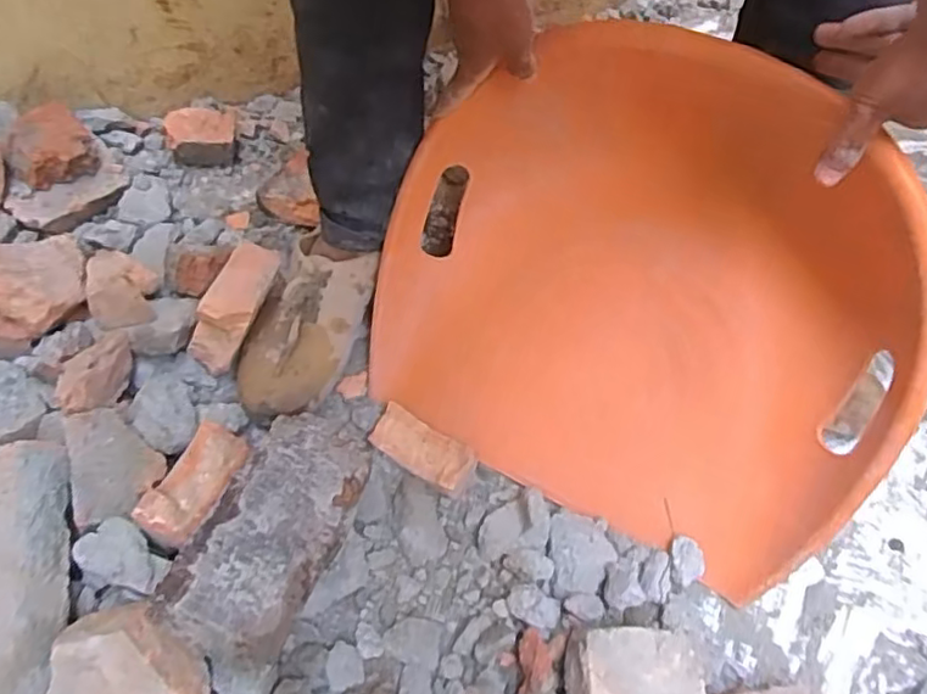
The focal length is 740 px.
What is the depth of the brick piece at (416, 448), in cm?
63.0
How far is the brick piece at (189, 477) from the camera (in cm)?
53.2
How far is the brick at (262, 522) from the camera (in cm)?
52.1
